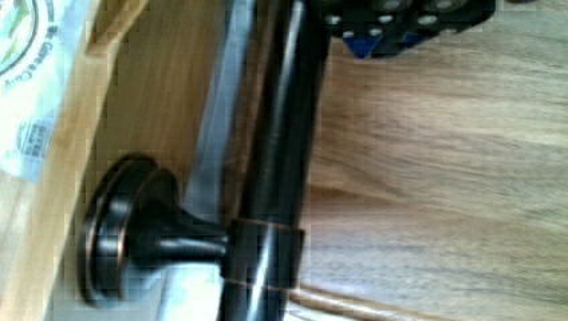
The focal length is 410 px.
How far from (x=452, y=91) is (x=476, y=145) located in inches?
1.17

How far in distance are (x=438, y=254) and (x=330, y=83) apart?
99mm

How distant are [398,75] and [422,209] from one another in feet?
0.23

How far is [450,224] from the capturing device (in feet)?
0.65

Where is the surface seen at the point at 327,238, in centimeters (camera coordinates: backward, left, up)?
(-19.8, -1.8, -4.0)

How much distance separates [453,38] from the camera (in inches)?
8.55

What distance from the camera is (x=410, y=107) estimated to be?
210 millimetres

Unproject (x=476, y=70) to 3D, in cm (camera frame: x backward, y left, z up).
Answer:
(-21.3, -9.5, 4.4)

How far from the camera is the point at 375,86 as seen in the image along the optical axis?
21.3cm

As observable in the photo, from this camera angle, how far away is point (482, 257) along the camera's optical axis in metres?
0.19

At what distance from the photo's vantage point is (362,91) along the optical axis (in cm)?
21.3

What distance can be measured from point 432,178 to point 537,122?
0.06m

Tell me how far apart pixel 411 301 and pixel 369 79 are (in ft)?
0.36

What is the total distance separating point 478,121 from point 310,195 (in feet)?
0.30

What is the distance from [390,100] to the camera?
0.693 feet

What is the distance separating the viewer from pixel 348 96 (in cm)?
21.2

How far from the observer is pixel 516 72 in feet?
0.69

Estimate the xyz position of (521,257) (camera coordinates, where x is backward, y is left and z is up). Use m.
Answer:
(-0.193, -0.108, -0.047)
